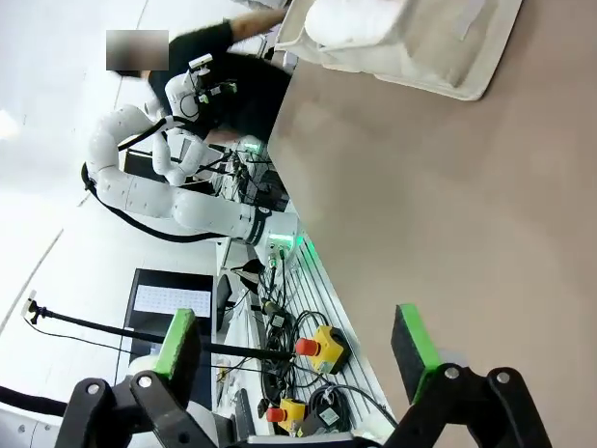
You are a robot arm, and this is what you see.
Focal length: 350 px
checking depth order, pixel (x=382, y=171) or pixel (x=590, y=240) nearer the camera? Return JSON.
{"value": "pixel (x=590, y=240)"}
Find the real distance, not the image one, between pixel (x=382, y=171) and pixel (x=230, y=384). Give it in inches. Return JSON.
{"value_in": 46.4}
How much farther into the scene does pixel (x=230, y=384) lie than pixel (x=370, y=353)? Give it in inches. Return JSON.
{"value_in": 35.7}
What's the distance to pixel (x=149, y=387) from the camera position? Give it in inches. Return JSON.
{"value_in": 3.3}
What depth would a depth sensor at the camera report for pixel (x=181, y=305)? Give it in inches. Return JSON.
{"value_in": 53.9}
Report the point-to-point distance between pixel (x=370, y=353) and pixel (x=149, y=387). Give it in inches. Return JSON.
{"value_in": 14.3}
